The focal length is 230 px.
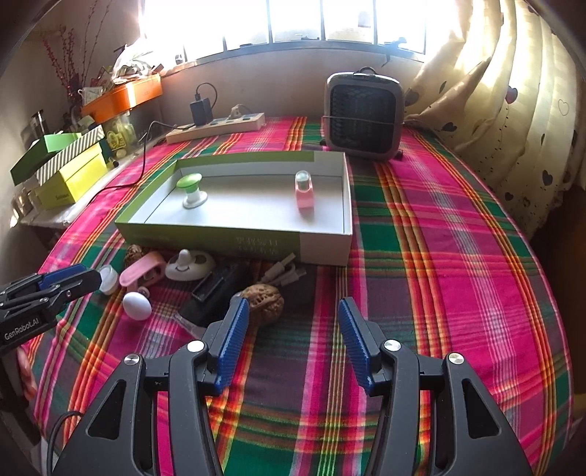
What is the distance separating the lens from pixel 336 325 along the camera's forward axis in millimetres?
147

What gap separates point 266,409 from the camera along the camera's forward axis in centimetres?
11.0

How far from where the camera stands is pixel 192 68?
476mm

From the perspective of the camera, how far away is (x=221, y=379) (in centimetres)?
6.4

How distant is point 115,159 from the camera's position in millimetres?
488

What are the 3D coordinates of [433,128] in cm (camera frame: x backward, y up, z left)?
(-42.9, 29.7, -35.8)

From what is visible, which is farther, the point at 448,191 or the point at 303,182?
the point at 448,191

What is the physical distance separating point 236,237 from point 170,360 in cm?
11.8

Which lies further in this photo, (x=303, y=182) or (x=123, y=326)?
(x=303, y=182)

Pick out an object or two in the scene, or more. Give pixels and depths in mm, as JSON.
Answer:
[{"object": "shallow green-and-white box", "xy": [322, 252], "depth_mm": 169}, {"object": "black charger", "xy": [201, 105], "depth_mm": 431}, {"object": "green-capped knob", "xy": [190, 190], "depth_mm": 243}, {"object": "small grey heater", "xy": [362, 116], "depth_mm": 268}, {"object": "plaid tablecloth", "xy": [440, 256], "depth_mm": 180}, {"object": "power strip", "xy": [215, 129], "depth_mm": 453}]

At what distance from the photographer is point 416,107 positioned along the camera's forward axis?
41.4 centimetres

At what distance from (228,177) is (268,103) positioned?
0.393 metres

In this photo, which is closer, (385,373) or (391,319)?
(385,373)

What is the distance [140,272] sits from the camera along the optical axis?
0.160 meters

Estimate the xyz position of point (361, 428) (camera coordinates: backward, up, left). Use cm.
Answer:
(-9.6, -10.8, -4.2)

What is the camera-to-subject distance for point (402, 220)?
0.707ft

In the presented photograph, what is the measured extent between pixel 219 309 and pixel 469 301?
201mm

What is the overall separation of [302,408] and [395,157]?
36.6 cm
